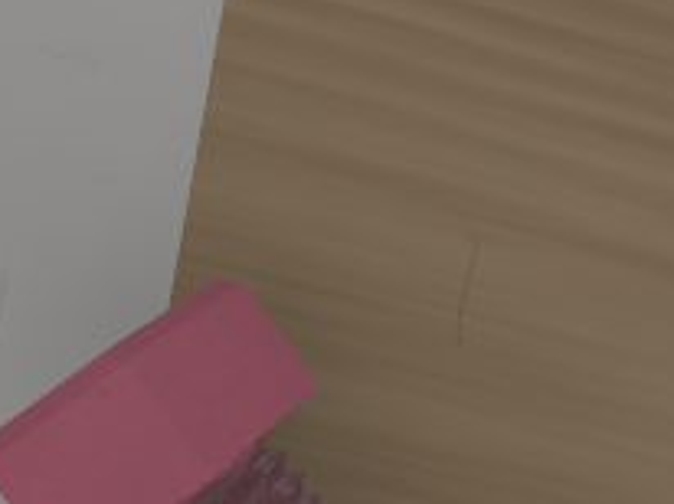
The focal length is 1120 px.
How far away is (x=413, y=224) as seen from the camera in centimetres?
13.4

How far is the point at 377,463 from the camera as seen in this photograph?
138 millimetres

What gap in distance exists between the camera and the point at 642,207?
0.424ft

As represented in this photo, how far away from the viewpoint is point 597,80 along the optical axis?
0.422ft
